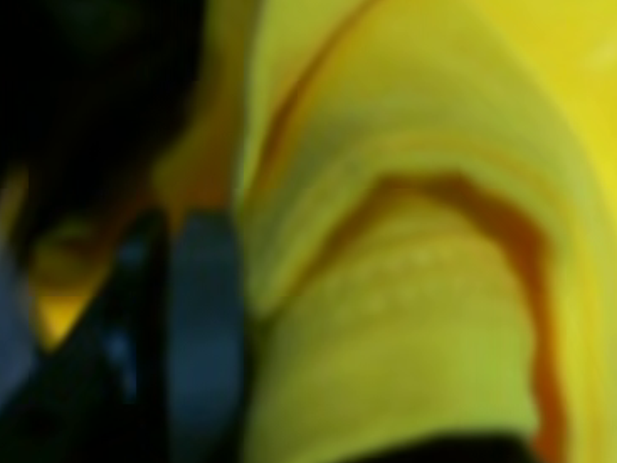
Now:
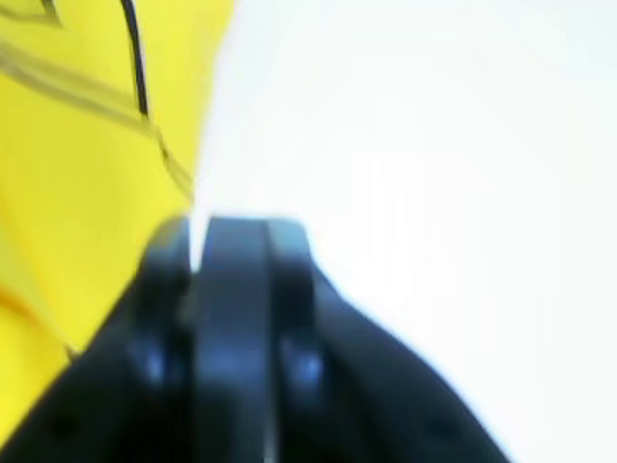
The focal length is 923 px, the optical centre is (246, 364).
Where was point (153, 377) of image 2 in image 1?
on the gripper
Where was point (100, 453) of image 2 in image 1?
on the gripper
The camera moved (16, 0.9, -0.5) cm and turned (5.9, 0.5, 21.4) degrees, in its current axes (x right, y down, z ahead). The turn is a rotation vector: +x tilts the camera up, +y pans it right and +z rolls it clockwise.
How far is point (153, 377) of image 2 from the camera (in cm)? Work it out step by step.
Same point in image 1: it moves with the camera, so can't triangulate
Estimated depth ~ 9.1 cm
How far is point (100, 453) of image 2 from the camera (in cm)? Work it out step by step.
Same point in image 1: it moves with the camera, so can't triangulate
Estimated depth ~ 8.0 cm
